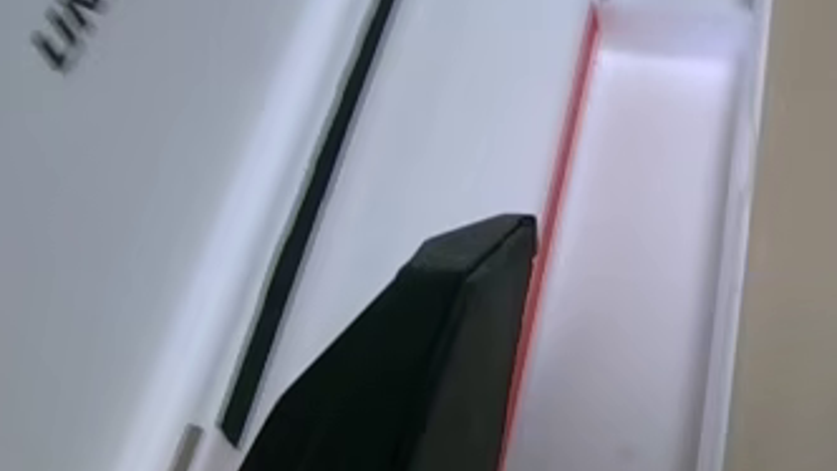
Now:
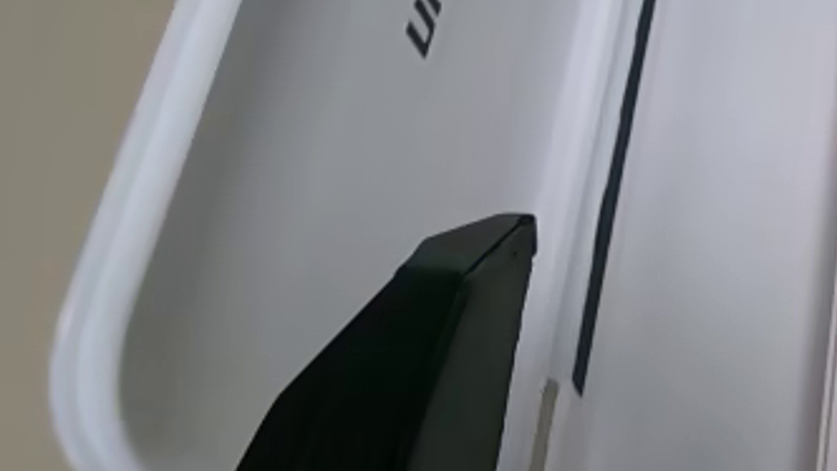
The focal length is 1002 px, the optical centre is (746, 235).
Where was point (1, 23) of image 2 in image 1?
out of view
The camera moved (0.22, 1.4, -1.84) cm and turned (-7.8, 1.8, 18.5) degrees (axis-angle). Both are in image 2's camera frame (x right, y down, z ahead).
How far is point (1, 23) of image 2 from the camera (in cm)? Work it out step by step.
Same point in image 1: out of view, so can't triangulate
Depth ≈ 24.3 cm
